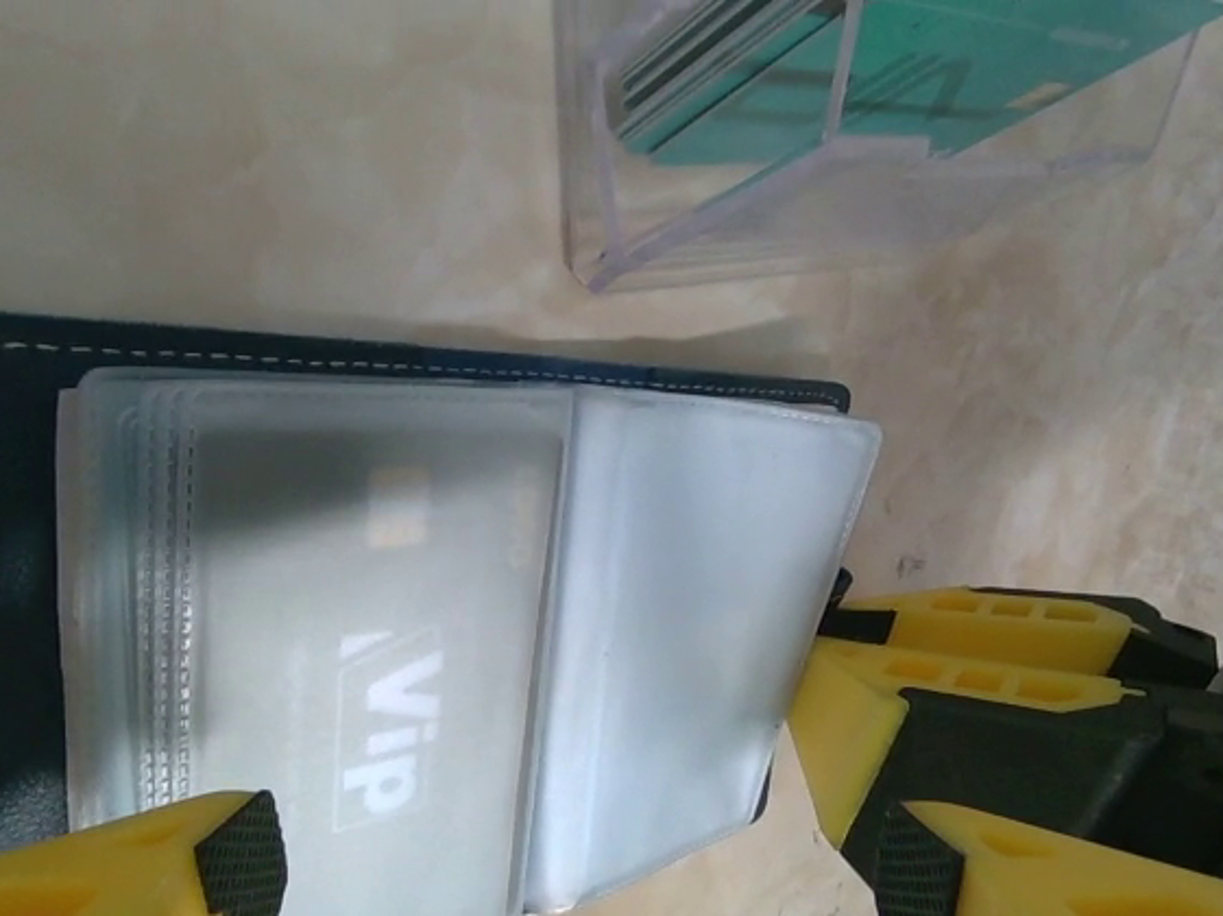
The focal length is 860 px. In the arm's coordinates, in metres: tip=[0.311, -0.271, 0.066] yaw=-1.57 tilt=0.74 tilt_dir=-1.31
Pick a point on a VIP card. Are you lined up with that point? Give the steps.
VIP card: at (393, 716)
Spot straight below the gripper: (399, 708)
Offset right in the picture ≈ -0.001 m
Offset up in the picture ≈ -0.001 m
Picture right, in the arm's axes = (cos(yaw), sin(yaw)) = (cos(-1.57), sin(-1.57)) = (0.001, -1.000)
Picture up, in the arm's axes = (-sin(yaw), cos(yaw)) = (1.000, 0.001)
Move = offset right * picture right + offset up * picture up = -0.001 * (0.001, -1.000) + (-0.001) * (1.000, 0.001) = (-0.001, 0.001) m
Target = tip + move = (0.311, -0.271) + (-0.001, 0.001) = (0.310, -0.270) m
Length of the move = sqrt((-0.001)^2 + 0.001^2) = 0.001 m
Lined up (within 0.02 m)? 0.001 < 0.02, so yes
